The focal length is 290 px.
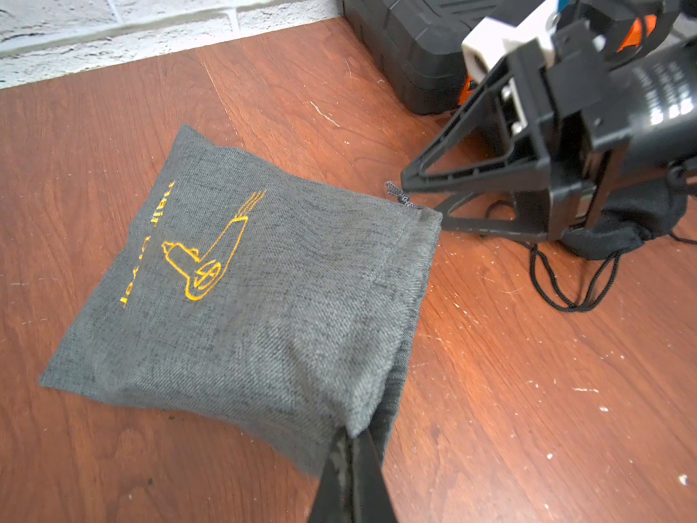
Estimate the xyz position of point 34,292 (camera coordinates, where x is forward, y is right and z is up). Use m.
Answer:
(0.234, -0.246, -0.023)

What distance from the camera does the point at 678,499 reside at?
18.5 centimetres

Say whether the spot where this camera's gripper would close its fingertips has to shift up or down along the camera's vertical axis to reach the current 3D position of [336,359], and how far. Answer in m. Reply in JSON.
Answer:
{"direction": "up", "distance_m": 0.020}

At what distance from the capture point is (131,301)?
0.719 ft

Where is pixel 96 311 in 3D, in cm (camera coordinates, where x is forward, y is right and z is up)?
(22.0, -18.7, -3.5)

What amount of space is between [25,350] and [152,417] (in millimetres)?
109

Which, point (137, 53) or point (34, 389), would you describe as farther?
point (137, 53)

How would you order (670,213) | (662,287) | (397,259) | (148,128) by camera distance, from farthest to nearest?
(148,128) > (662,287) > (670,213) > (397,259)

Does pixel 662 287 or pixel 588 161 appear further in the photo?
pixel 662 287

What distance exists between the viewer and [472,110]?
0.586 ft

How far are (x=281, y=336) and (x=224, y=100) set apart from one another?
33.3 centimetres

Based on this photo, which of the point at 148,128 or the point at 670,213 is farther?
the point at 148,128

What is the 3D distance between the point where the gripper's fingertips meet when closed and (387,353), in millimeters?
27

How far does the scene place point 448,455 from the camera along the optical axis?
0.192 metres

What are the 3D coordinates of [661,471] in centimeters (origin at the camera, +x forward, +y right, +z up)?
(19.2, 21.5, -13.5)

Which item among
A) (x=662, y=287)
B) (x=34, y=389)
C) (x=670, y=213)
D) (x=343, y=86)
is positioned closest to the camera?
(x=34, y=389)

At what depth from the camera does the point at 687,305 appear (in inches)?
9.86

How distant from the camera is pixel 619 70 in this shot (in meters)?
0.144

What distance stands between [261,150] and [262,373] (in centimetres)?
25.5

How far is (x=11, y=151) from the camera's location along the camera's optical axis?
0.303 meters

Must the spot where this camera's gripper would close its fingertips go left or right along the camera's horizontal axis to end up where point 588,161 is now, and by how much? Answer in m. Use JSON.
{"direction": "right", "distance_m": 0.112}

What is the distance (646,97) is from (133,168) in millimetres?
387

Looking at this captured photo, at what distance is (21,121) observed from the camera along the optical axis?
1.060ft

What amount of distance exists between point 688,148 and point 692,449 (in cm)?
20.5

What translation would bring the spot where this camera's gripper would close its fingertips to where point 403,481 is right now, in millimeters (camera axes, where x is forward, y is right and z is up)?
(91, 33, -80)

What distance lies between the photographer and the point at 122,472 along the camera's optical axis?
181 millimetres

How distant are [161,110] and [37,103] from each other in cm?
13.4
